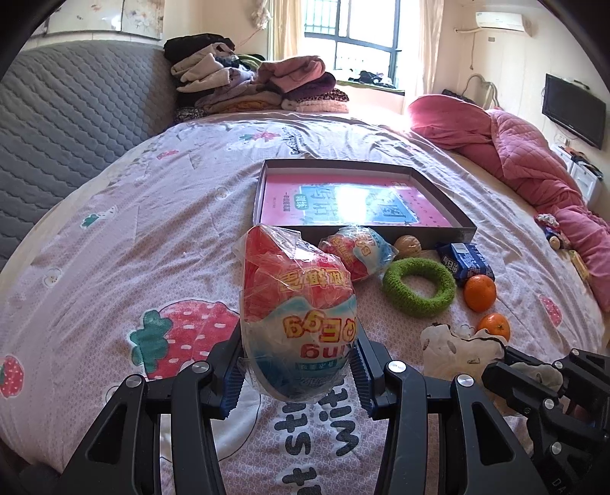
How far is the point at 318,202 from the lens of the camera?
338mm

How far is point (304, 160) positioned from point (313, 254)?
36.3 cm

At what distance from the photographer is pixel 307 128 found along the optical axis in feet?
2.188

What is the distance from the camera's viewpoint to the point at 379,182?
0.407 metres

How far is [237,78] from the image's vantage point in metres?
0.957

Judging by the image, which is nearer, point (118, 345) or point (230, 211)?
point (118, 345)

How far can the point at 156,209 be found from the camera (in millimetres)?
314

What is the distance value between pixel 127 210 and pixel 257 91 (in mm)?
1137

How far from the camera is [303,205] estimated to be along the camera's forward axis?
330 millimetres

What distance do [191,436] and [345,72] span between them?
3.386m

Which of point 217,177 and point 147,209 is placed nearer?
point 147,209

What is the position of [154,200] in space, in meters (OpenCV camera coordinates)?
(-0.249, -0.103, 0.333)

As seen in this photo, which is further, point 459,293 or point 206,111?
point 206,111

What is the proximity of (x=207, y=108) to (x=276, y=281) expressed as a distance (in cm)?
136.8

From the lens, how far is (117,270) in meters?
0.213

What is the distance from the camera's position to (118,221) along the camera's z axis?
11.13 inches

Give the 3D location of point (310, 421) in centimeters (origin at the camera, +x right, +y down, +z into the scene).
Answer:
(0.6, 10.7, 13.1)
